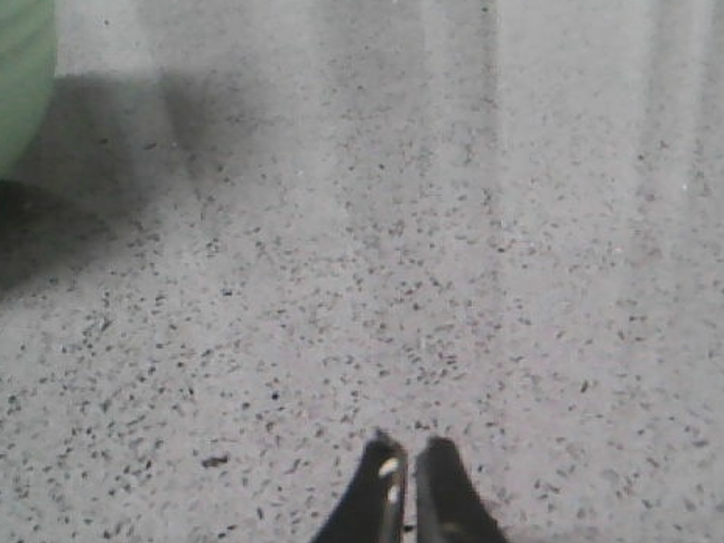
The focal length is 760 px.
Input: Estimate the camera's range to pixel [419, 94]. Measure in mm.
Output: roughly 335 millimeters
Input: What distance separates pixel [419, 94] from pixel [340, 539] (mm)?
Output: roughly 275 millimeters
Input: Tell me the distance from the camera to pixel [83, 378]. Measure in mm.
Output: roughly 206 millimeters
Input: Give the depth of pixel [712, 203] relative to the camera. Measure in mm.
Output: roughly 237 millimeters
